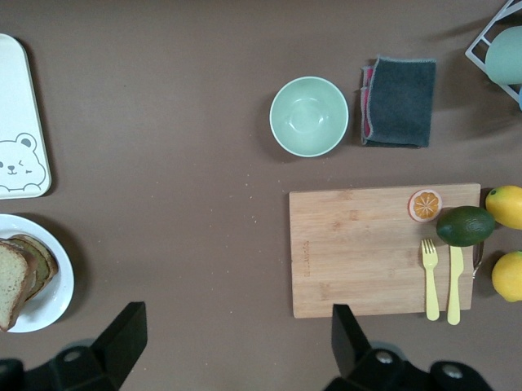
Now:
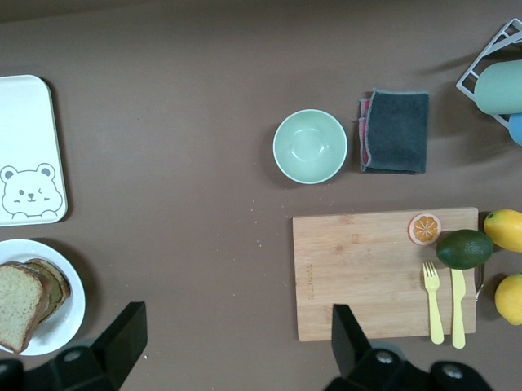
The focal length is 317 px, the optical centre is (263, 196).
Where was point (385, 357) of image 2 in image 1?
on the gripper
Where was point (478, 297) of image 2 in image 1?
[475, 274]
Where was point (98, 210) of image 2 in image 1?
[84, 184]
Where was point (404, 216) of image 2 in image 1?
[404, 192]
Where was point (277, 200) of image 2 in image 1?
[273, 174]
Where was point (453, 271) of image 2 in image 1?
[451, 248]
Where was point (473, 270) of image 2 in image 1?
[472, 247]
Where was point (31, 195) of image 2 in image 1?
[11, 168]
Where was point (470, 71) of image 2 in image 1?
[481, 37]
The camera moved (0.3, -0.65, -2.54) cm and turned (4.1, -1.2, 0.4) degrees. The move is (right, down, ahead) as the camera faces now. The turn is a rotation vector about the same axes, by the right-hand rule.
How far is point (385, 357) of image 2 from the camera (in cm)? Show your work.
In image 1: it moves with the camera, so can't triangulate
Depth by eye ≈ 10.3 cm
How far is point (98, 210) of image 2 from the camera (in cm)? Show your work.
In image 1: (84, 184)
Lens distortion: small
With the camera's turn undone = (84, 184) rotated by (-4.1, 1.2, -0.4) degrees = (93, 208)
Shift in x = 93 - 98 = -5 px, too small to triangulate
Depth by eye ≈ 59.1 cm
